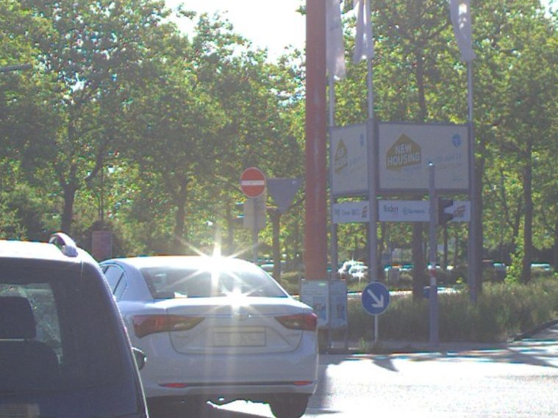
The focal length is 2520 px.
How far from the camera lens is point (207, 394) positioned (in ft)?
68.4

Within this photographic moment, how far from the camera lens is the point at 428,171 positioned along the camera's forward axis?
55.6 m

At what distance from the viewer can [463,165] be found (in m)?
56.4

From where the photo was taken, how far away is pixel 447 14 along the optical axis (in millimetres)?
60113

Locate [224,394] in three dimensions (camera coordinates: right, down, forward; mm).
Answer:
(-443, 1507, 20559)

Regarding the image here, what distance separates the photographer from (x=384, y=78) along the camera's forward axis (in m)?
63.1

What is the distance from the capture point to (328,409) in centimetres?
2130

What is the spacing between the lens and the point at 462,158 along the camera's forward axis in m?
56.4

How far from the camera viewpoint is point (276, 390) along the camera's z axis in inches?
817

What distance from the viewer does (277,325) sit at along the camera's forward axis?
2088 centimetres

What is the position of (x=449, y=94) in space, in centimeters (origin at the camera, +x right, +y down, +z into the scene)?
(425, -285, 6292)
